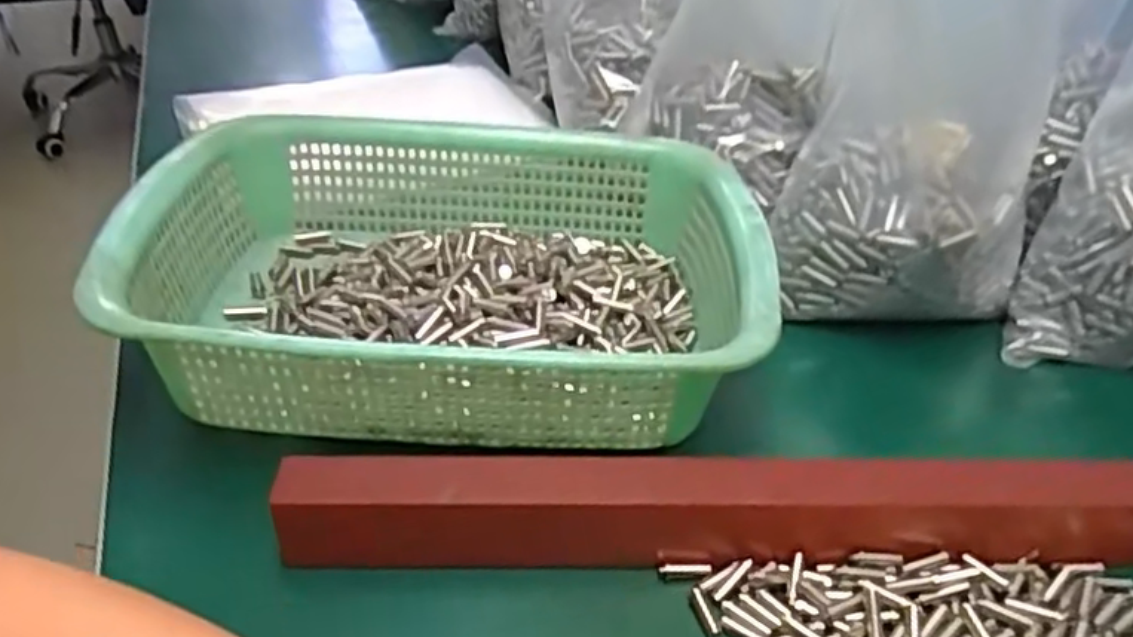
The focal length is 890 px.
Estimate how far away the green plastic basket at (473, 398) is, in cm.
44.9
